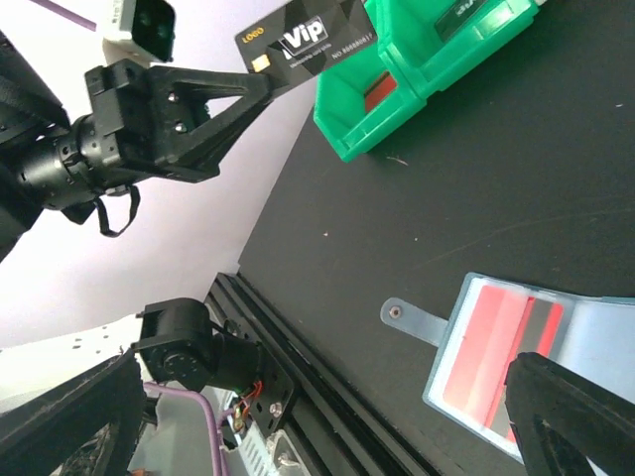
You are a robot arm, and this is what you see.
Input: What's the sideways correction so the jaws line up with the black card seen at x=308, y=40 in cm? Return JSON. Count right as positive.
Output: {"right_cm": -1}
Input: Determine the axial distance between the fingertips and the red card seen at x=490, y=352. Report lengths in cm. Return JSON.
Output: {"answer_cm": 12}
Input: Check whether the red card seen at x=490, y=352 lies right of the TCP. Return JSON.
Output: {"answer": true}
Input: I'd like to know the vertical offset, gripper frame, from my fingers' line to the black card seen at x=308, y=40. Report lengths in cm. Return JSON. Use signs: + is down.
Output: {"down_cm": -8}
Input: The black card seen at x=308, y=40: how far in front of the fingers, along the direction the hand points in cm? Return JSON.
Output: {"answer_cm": 20}
